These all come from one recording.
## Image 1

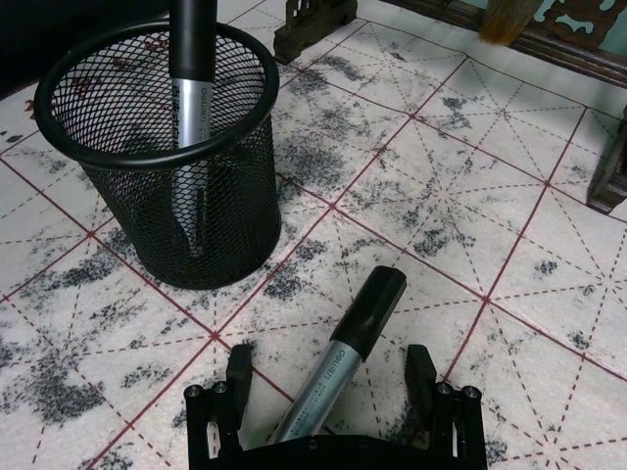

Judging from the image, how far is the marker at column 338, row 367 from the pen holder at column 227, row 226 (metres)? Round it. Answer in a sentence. distance from the marker at column 338, row 367 to the pen holder at column 227, row 226 is roughly 0.08 m
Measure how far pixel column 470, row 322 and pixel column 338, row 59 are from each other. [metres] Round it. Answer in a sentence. Between pixel column 470, row 322 and pixel column 338, row 59, the distance is 0.24 m.
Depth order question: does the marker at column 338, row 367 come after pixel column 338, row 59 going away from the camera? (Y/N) N
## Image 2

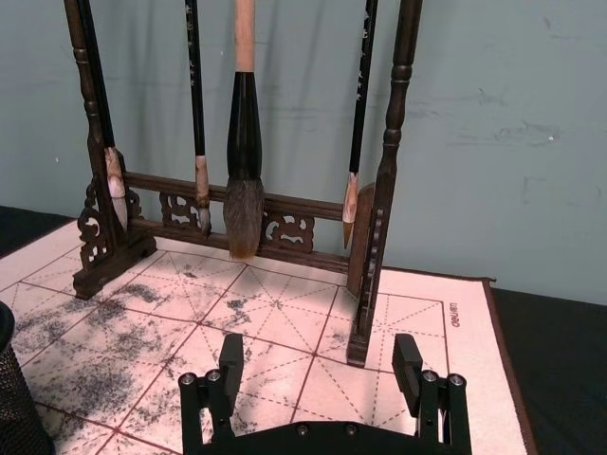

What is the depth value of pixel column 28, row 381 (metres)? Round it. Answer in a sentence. The camera sees pixel column 28, row 381 at a depth of 0.26 m.
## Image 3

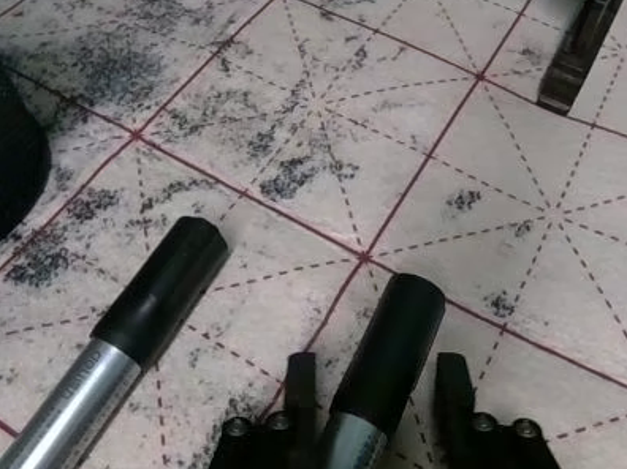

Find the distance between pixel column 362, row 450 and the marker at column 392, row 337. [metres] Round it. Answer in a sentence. A straight line from pixel column 362, row 450 to the marker at column 392, row 337 would be 0.03 m long.
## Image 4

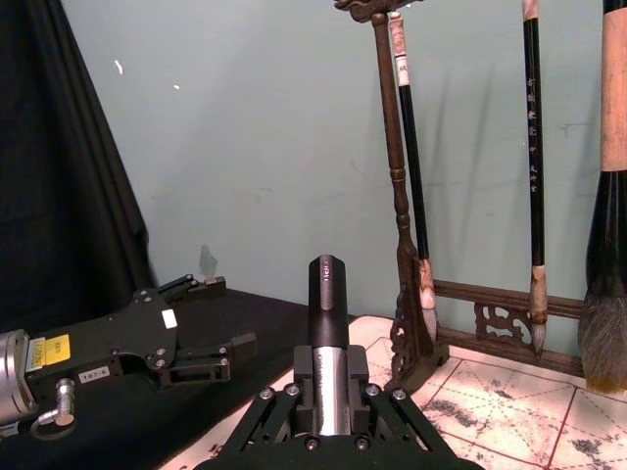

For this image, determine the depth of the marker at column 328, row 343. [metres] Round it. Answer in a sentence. The distance from the camera to the marker at column 328, row 343 comes out to 0.16 m.
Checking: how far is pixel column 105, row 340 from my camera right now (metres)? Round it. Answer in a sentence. The distance from the camera to pixel column 105, row 340 is 0.27 m.
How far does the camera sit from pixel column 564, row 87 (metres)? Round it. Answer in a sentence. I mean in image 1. The scene depth at pixel column 564, row 87 is 0.30 m.
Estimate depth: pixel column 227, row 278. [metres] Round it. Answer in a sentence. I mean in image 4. Looking through the camera, pixel column 227, row 278 is about 0.74 m away.
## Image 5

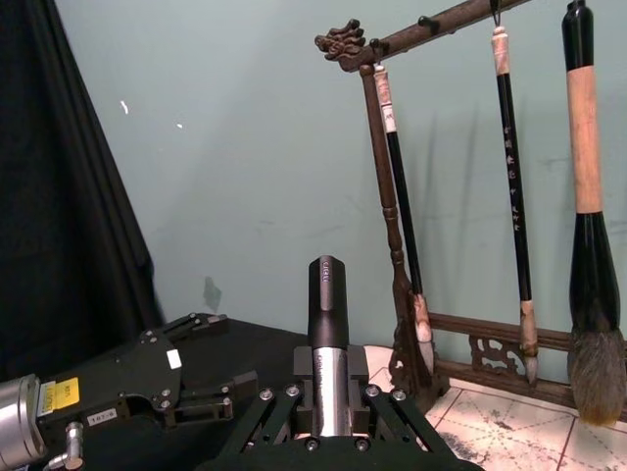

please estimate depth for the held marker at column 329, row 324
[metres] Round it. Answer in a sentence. The held marker at column 329, row 324 has a depth from the camera of 0.17 m.
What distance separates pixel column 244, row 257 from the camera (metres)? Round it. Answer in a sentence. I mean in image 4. Pixel column 244, row 257 is at a depth of 0.68 m.
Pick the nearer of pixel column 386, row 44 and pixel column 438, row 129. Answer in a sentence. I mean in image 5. Looking at pixel column 386, row 44 and pixel column 438, row 129, the camera sits closer to pixel column 386, row 44.
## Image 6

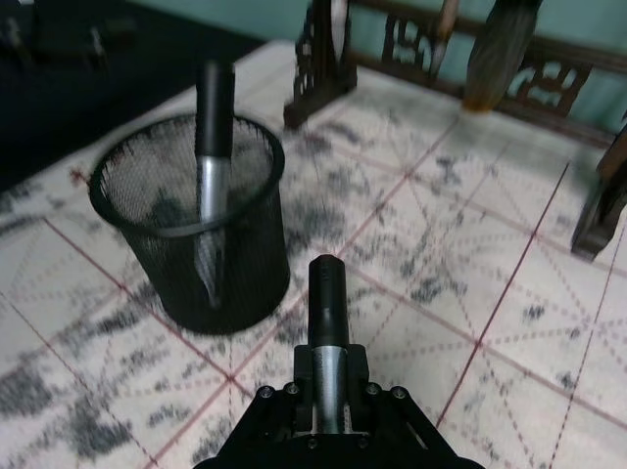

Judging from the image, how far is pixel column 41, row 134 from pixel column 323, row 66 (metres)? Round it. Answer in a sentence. Taking depth into account, pixel column 41, row 134 and pixel column 323, row 66 are 0.24 m apart.
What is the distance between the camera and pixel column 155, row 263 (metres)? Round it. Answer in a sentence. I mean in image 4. The camera is separated from pixel column 155, row 263 by 0.92 m.
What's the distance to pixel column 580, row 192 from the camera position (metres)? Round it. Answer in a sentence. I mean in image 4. The scene depth at pixel column 580, row 192 is 0.34 m.
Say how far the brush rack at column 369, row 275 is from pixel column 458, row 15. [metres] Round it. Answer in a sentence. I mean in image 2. A string stretched from the brush rack at column 369, row 275 to pixel column 458, row 15 would measure 0.23 m.
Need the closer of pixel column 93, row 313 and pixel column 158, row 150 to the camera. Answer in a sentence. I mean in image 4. Checking pixel column 93, row 313 against pixel column 158, row 150, the one with less depth is pixel column 158, row 150.
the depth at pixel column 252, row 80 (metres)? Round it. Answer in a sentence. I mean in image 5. In camera coordinates, pixel column 252, row 80 has a depth of 0.54 m.
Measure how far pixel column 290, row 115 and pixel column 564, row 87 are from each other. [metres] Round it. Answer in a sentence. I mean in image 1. The real-world distance between pixel column 290, row 115 and pixel column 564, row 87 is approximately 0.22 m.
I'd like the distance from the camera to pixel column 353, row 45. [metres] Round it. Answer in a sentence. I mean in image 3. The estimated depth of pixel column 353, row 45 from the camera is 0.26 m.
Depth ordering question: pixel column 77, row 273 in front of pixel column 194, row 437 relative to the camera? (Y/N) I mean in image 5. N
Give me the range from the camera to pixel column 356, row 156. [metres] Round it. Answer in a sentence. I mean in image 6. Along the camera's viewing axis, pixel column 356, row 156 is 0.30 m out.
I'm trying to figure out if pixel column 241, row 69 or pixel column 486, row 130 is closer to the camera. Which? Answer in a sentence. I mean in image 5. Measured from the camera, the closer of pixel column 241, row 69 and pixel column 486, row 130 is pixel column 486, row 130.
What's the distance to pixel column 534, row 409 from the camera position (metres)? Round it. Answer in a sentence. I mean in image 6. Seen from the camera, pixel column 534, row 409 lies at a depth of 0.19 m.
